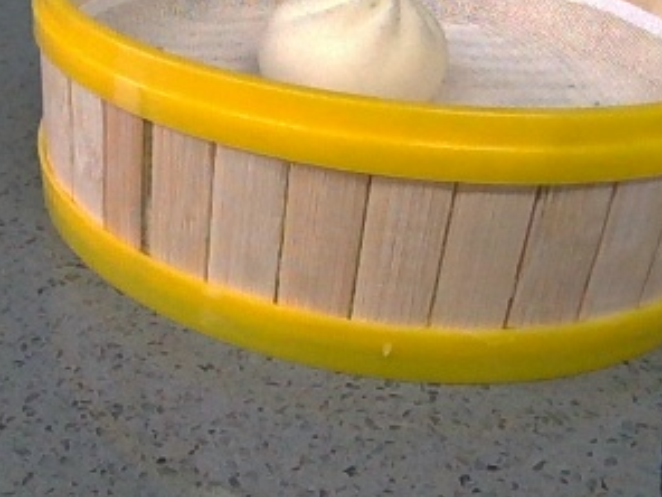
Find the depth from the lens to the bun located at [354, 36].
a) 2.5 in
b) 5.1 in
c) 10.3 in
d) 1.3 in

c

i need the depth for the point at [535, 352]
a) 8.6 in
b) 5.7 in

a

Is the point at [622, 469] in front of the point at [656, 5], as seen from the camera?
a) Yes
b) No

a

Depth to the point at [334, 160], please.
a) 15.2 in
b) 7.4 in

b

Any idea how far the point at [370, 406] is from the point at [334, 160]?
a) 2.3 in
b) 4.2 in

a

